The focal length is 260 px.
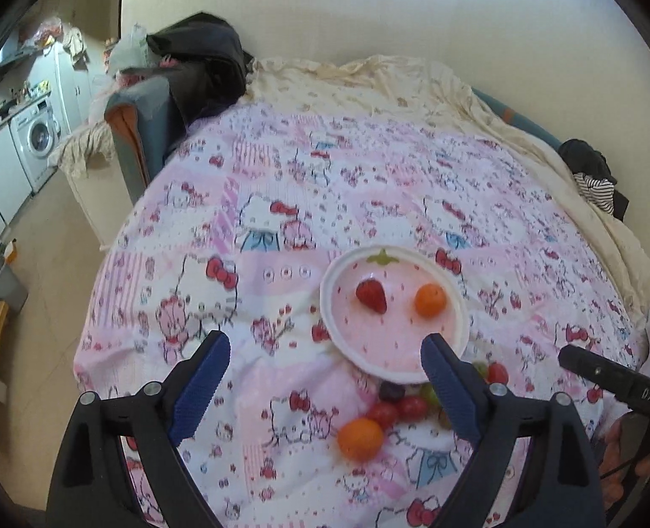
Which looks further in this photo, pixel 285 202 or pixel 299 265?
pixel 285 202

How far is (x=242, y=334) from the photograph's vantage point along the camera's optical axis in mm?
271

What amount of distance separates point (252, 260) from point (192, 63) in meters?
0.842

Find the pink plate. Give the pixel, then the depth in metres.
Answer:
[386,340], 0.296 metres

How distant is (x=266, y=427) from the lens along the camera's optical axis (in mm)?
197

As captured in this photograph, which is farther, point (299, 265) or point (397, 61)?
point (397, 61)

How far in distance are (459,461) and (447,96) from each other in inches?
60.00

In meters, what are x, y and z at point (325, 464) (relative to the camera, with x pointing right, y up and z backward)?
(0.000, -0.183, -0.186)

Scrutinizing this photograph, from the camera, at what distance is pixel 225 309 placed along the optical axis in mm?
271

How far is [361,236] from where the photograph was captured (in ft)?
1.248

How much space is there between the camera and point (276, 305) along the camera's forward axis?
299 millimetres

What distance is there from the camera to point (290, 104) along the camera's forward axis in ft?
2.674

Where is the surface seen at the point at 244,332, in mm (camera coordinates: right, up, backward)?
(-89, -76, -273)

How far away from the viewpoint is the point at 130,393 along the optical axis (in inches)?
7.07

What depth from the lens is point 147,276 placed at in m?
0.262

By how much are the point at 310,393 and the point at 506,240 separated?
452 mm

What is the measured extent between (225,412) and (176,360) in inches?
3.04
